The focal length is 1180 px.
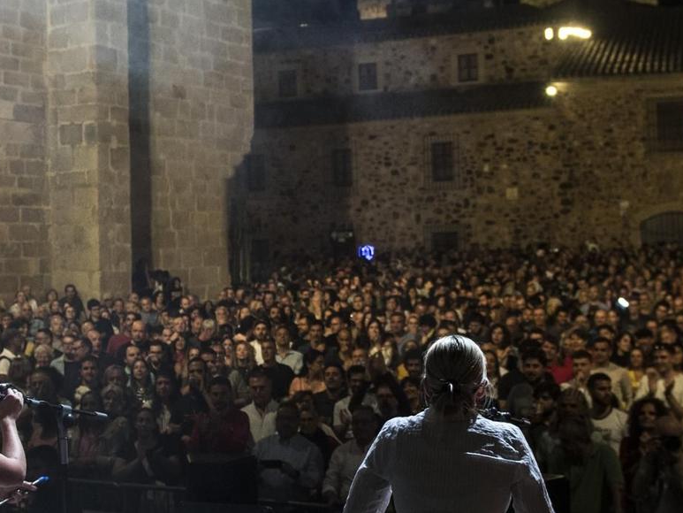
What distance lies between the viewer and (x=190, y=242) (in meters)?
14.6

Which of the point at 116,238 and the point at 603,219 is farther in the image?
the point at 603,219

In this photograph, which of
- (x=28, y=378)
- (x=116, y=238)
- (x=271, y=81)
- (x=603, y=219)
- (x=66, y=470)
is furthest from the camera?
(x=271, y=81)

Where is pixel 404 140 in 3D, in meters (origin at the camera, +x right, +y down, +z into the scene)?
(1.55, -2.88, 29.19)

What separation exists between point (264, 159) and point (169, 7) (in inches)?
654

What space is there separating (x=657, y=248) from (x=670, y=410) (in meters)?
18.7

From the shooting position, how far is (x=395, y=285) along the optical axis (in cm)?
1554

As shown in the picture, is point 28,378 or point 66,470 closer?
point 66,470

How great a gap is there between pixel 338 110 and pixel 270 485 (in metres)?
24.7

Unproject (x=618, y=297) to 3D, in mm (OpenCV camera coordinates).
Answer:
(3227, 475, 13727)

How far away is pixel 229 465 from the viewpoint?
5.25 metres

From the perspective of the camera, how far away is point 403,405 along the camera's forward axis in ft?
21.2

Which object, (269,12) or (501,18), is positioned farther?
(269,12)

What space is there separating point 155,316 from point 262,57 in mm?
22515

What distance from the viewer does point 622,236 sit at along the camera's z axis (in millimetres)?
27612

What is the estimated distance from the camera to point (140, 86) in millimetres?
13996

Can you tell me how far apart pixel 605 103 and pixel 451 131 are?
3.78m

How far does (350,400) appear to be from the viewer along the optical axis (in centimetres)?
713

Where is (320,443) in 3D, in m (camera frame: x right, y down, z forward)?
(-0.11, 1.02, 6.48)

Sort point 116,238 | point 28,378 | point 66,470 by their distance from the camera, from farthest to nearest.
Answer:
point 116,238 > point 28,378 > point 66,470

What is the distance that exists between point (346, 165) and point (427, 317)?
19.6 metres

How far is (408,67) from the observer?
31.2 m

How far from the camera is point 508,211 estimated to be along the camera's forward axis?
2825 cm
